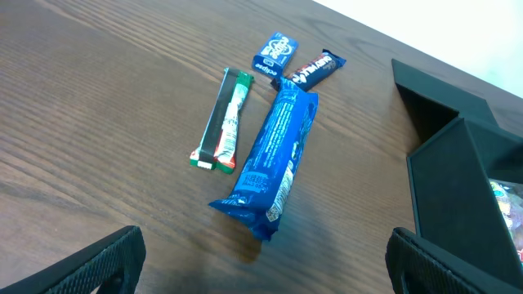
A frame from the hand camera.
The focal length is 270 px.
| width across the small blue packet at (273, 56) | 38 mm |
